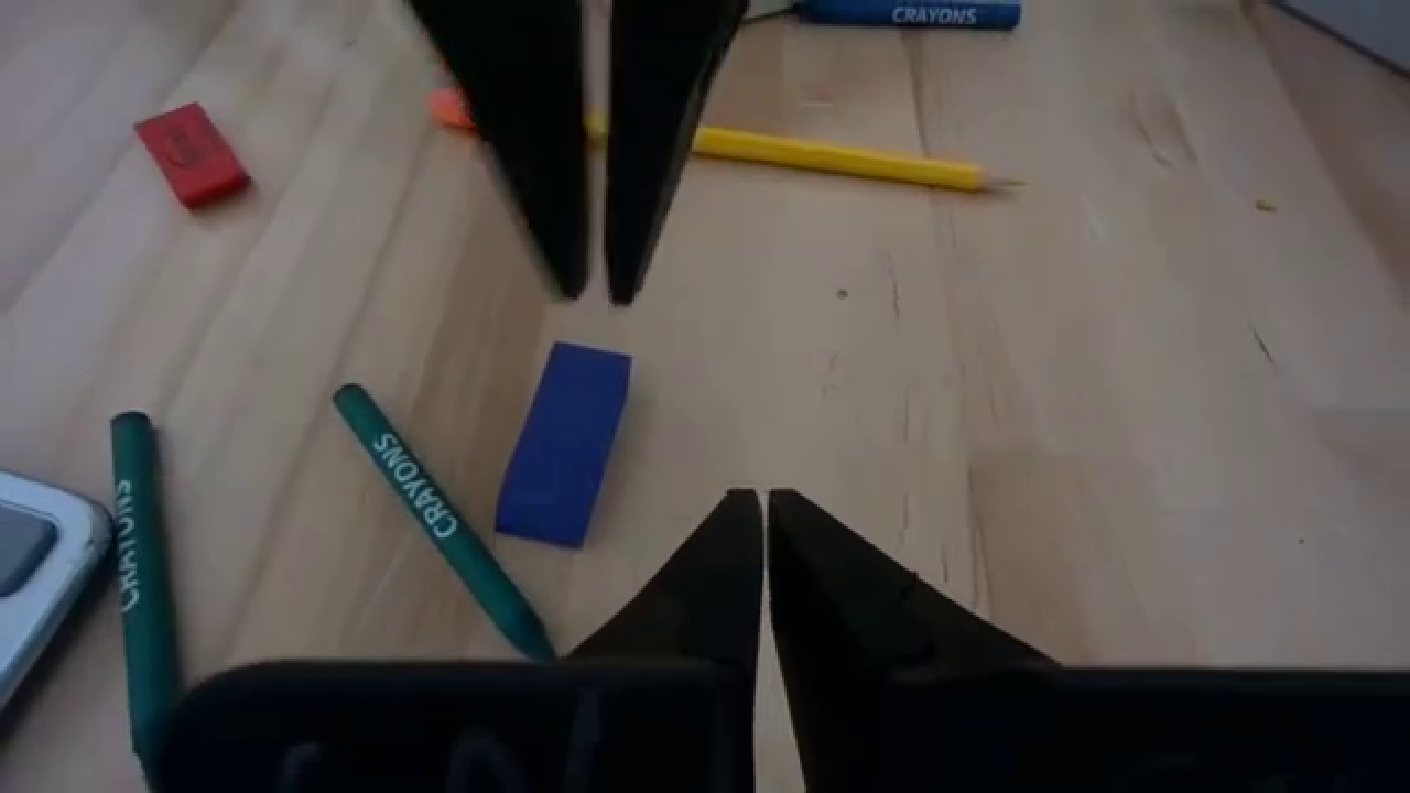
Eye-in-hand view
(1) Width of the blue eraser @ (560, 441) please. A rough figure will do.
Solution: 2 centimeters.
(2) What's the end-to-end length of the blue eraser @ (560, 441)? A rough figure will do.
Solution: 5 centimeters.
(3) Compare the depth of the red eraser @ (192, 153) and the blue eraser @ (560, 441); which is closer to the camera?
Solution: The blue eraser.
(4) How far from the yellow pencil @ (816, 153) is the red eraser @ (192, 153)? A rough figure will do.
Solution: 19 centimeters.
